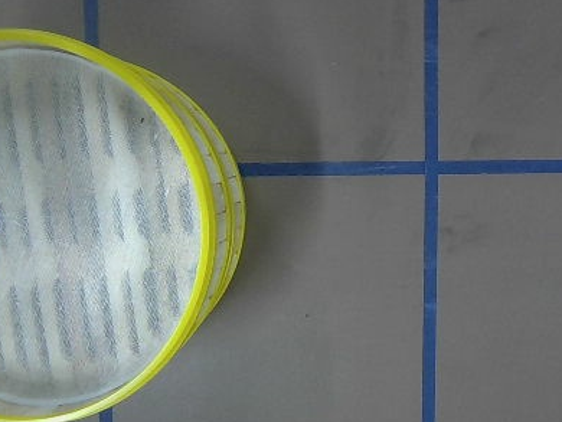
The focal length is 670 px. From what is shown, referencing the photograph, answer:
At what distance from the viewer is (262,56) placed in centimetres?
48.7

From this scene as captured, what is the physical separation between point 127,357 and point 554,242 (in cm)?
30.9

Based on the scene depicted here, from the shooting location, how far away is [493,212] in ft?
1.58

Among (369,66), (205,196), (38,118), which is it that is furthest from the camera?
(369,66)

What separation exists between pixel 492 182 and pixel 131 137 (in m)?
0.25

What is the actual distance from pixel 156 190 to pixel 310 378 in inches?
7.53

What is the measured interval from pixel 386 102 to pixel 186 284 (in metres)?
0.19

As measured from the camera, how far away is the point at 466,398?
49.3cm

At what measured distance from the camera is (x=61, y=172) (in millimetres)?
418

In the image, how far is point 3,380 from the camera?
0.43 metres

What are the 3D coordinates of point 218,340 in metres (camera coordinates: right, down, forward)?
(-0.047, 0.097, 0.506)

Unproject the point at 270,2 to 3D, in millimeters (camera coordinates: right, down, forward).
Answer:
(-7, -148, 483)

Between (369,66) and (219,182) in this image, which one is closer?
(219,182)

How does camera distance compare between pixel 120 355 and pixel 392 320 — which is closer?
pixel 120 355

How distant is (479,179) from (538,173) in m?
0.04

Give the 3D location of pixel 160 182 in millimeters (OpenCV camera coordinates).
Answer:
(-71, -17, 410)

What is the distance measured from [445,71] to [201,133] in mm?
184

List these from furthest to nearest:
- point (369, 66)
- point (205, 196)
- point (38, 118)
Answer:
1. point (369, 66)
2. point (38, 118)
3. point (205, 196)

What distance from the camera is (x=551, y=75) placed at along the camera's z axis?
0.47 m

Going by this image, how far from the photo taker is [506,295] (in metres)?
0.48

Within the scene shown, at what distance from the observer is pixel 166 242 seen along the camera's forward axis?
41.3 centimetres

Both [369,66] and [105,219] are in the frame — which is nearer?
[105,219]

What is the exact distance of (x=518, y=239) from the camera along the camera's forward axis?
481mm
